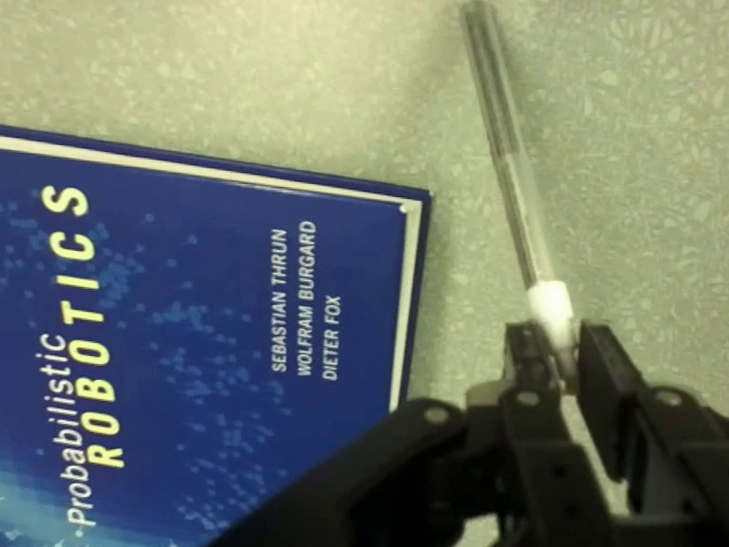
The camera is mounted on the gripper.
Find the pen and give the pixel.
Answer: (506, 147)
